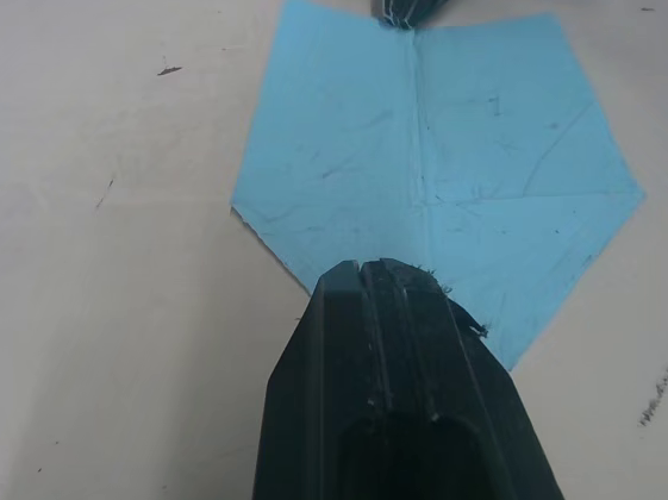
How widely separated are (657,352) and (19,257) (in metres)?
0.15

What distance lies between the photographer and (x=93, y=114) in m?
0.15

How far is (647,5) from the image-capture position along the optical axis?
0.16m

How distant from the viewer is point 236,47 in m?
0.16

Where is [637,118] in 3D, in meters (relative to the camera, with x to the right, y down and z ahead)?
(0.086, -0.037, 0.130)

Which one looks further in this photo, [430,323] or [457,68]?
[457,68]

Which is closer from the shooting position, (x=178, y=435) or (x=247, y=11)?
(x=178, y=435)

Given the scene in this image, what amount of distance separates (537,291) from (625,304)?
0.02m

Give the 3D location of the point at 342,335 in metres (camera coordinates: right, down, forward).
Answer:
(0.001, 0.012, 0.065)

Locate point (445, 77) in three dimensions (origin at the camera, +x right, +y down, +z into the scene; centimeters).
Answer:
(3.4, -5.2, 13.9)

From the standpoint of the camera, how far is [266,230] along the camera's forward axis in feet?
0.37

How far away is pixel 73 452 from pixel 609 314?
0.12 meters

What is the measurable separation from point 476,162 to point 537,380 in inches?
2.20

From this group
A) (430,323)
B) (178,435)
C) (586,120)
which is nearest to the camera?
(430,323)

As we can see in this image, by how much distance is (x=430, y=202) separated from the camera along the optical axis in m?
0.12

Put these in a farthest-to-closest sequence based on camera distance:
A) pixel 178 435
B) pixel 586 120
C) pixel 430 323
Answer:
pixel 586 120, pixel 178 435, pixel 430 323

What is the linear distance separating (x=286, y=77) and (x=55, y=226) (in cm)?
7.8

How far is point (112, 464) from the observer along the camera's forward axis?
94 mm

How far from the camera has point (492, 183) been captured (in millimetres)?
118

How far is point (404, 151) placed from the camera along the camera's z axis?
4.87 inches

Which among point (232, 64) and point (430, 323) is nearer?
point (430, 323)

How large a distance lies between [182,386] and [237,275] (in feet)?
0.09

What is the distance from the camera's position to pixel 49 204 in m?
0.13
